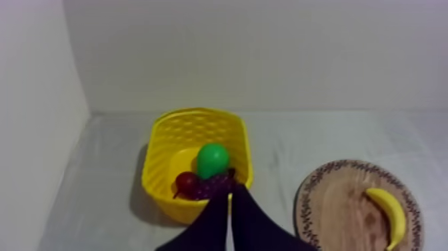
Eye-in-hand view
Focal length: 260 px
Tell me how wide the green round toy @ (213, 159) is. 6.6 cm
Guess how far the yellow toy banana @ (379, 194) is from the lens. 50.1 cm
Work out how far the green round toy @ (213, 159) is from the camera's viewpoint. 53.4 cm
